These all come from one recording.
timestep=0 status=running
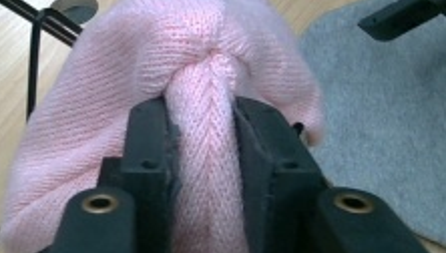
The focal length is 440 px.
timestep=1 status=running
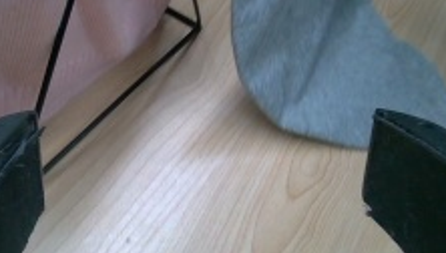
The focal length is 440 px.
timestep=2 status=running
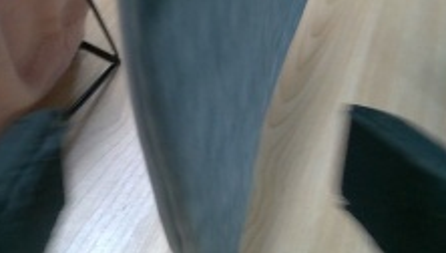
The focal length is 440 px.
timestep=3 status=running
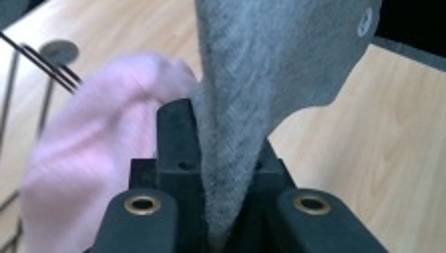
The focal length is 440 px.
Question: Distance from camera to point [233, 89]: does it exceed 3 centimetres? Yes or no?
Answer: yes

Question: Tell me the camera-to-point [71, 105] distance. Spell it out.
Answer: twenty-three centimetres

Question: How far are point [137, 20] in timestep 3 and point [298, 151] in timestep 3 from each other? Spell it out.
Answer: twenty-seven centimetres

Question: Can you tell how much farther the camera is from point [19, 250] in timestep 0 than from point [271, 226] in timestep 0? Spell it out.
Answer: two centimetres

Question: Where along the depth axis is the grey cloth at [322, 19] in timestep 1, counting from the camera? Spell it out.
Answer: thirty centimetres

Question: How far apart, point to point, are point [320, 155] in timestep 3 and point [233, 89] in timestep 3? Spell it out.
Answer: forty-one centimetres

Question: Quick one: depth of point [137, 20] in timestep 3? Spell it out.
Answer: fifty-seven centimetres

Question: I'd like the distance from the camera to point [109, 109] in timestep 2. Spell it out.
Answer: twenty-eight centimetres

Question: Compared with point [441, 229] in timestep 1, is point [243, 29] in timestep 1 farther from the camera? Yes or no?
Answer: yes

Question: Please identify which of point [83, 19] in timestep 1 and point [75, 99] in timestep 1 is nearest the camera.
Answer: point [83, 19] in timestep 1

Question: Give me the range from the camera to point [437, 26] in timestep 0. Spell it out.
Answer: forty centimetres

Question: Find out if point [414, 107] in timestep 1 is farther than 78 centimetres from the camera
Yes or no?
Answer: no

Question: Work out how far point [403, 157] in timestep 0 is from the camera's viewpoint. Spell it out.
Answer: thirty-two centimetres

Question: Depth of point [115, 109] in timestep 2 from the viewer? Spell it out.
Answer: twenty-nine centimetres

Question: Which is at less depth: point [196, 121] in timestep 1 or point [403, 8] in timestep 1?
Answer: point [196, 121] in timestep 1

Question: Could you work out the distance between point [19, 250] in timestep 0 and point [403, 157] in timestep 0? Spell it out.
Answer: twenty-eight centimetres

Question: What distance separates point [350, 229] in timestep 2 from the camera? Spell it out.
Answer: twenty-eight centimetres

